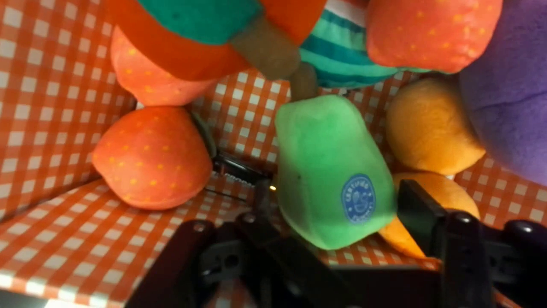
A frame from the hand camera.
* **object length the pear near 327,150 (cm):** 7.6
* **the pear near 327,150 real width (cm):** 5.2
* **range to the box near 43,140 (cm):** 12.9
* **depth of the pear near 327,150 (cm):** 14.7
